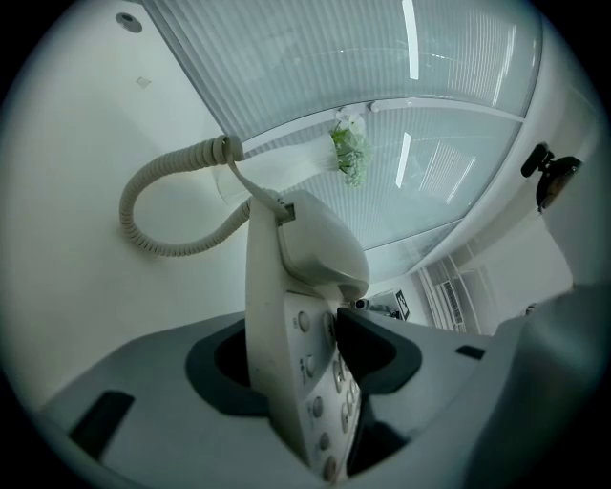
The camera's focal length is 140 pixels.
Operator: Tell me by how much pixel (422, 266) is farther from the camera than pixel (261, 227).
(A) 1.155 meters
(B) 2.502 meters
(C) 5.422 meters
(D) 11.747 meters
Robot: B
Operator: Checking: how far is pixel (405, 280) from my camera right now?
(A) 2.779 meters
(B) 1.313 meters
Robot: A
Operator: ok so pixel (282, 340) and pixel (384, 186), which one is further away from the camera in this shot
(A) pixel (384, 186)
(B) pixel (282, 340)
Robot: A
Operator: Find the distance between pixel (262, 217) and the camera.
(A) 0.070 meters
(B) 0.105 meters
(C) 0.047 meters
(D) 0.031 meters
Robot: A
Operator: Let me know whether pixel (263, 254) is farther from the camera than 0.05 meters.
(A) Yes
(B) No
Robot: A
